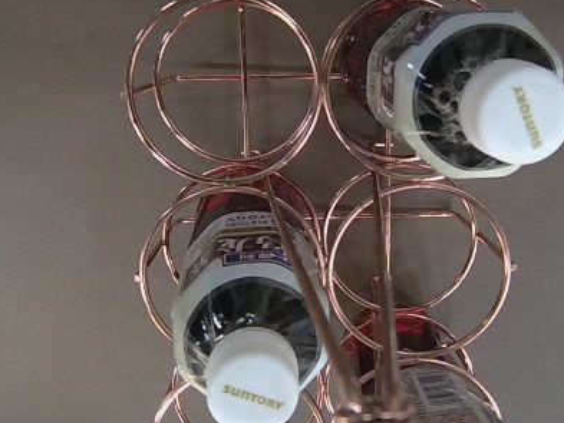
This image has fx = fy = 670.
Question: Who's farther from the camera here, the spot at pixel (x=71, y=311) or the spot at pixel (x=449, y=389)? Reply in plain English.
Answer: The spot at pixel (x=71, y=311), it's more distant.

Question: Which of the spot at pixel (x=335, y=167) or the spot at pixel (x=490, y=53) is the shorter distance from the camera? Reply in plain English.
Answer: That would be the spot at pixel (x=490, y=53).

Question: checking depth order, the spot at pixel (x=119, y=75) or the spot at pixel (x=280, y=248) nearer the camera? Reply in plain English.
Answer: The spot at pixel (x=280, y=248) is nearer.

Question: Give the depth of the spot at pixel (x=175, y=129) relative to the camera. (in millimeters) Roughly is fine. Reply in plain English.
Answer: Roughly 417 mm.

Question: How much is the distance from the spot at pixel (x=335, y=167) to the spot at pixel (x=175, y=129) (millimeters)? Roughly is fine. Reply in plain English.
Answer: Around 102 mm.

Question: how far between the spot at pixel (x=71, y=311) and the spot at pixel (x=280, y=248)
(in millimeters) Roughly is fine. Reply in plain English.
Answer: 239 mm

